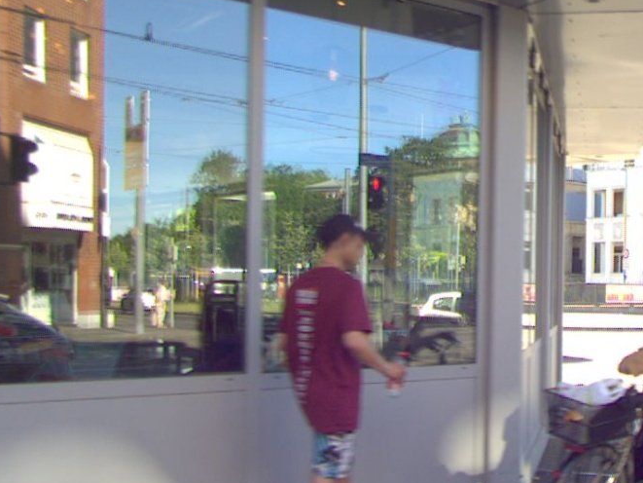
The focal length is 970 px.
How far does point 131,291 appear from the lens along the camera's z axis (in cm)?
1558

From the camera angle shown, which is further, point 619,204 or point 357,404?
point 619,204

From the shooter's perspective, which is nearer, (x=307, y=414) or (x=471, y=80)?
(x=307, y=414)

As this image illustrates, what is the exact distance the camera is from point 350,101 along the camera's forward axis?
40.0 ft

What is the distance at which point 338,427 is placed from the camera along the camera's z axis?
450 cm

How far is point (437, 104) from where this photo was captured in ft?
20.2

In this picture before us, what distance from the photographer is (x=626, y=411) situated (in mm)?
4428

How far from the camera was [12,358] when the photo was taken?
27.6ft

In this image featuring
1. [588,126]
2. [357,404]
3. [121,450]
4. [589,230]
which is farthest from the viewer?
[589,230]

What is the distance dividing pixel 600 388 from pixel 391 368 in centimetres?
99

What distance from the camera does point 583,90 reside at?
28.3 feet

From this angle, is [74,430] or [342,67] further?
[342,67]

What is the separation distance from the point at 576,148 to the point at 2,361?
6971 mm

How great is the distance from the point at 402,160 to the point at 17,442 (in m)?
65.3

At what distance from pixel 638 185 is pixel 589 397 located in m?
60.6

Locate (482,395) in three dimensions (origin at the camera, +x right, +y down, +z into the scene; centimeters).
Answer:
(99, 91, 585)

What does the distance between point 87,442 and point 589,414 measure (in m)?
2.36

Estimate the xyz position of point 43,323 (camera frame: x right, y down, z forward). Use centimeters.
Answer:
(-239, 72, 927)

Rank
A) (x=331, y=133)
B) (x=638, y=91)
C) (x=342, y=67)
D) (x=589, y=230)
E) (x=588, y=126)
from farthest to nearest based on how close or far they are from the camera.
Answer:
1. (x=589, y=230)
2. (x=331, y=133)
3. (x=588, y=126)
4. (x=638, y=91)
5. (x=342, y=67)

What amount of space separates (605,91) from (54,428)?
577cm

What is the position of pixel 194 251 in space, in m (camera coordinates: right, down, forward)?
(-2.50, 0.22, 20.85)

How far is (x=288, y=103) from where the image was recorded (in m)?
12.5

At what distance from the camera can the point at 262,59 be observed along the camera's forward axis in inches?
206
